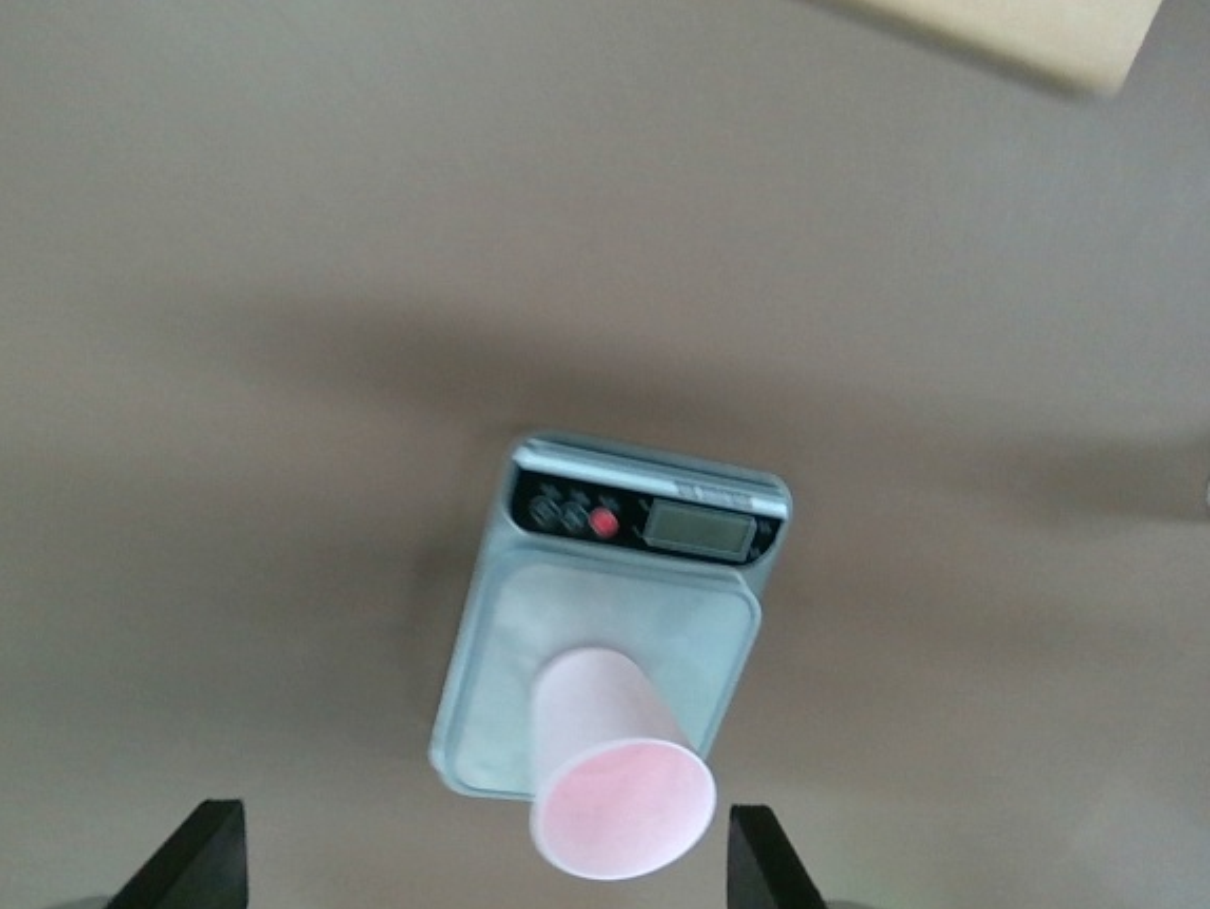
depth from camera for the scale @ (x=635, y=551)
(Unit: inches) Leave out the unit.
15.5
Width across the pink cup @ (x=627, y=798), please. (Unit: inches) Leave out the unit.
2.7
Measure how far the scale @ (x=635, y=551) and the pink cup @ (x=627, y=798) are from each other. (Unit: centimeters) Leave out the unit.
11.5
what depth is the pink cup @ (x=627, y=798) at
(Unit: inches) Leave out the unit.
13.1
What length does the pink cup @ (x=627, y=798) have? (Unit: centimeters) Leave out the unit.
10.0
